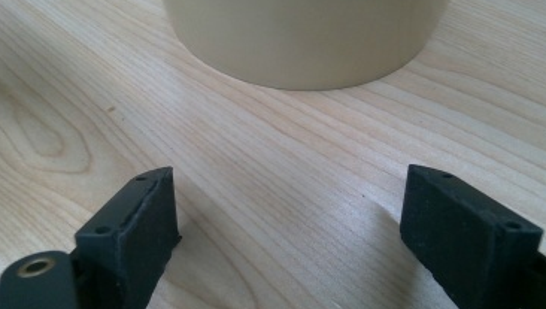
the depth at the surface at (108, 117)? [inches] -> approximately 4.9 inches
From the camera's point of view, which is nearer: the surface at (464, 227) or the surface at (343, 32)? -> the surface at (464, 227)
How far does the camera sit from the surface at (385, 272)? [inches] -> approximately 3.9 inches
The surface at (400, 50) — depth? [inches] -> approximately 5.2 inches
